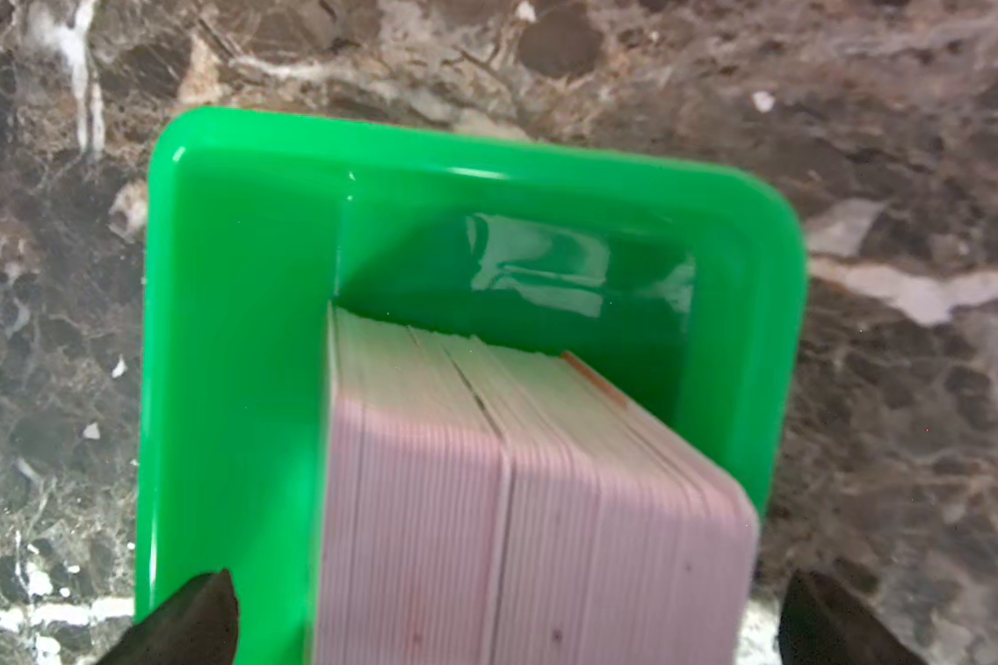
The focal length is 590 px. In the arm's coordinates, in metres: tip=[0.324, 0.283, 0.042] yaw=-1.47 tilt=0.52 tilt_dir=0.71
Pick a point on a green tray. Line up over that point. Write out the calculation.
Green tray: at (611, 257)
Spot straight below the gripper: (548, 519)
Error right in the image ~ 0.013 m
Error up in the image ~ 0.051 m
Image right, in the arm's axes = (cos(yaw), sin(yaw)) = (cos(-1.47), sin(-1.47)) = (0.101, -0.995)
Image up, in the arm's axes = (-sin(yaw), cos(yaw)) = (0.995, 0.101)
Move = error right * image right + error up * image up = 0.013 * (0.101, -0.995) + 0.051 * (0.995, 0.101) = (0.052, -0.008) m
Goal = tip + move = (0.324, 0.283) + (0.052, -0.008) = (0.376, 0.275) m
Distance to move = sqrt(0.052**2 + (-0.008)**2) = 0.053 m
Lined up already (within 0.02 m)? 0.053 >= 0.02, so no
